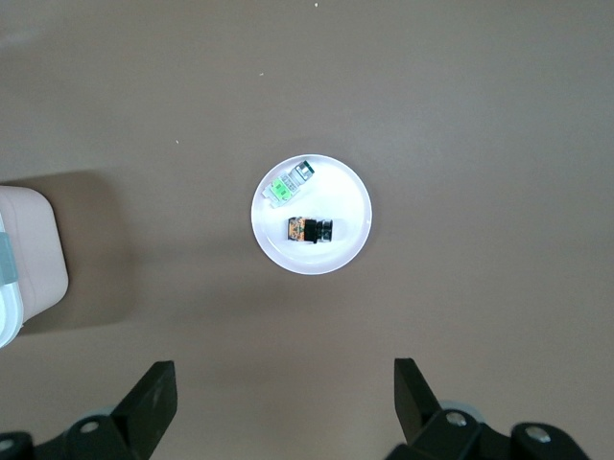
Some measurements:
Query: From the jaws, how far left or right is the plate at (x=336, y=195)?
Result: Approximately 5.6 centimetres right.
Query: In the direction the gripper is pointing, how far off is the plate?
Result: Roughly 42.1 centimetres ahead of the tips.
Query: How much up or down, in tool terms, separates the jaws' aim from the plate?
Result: 6.7 centimetres up relative to the gripper axis.
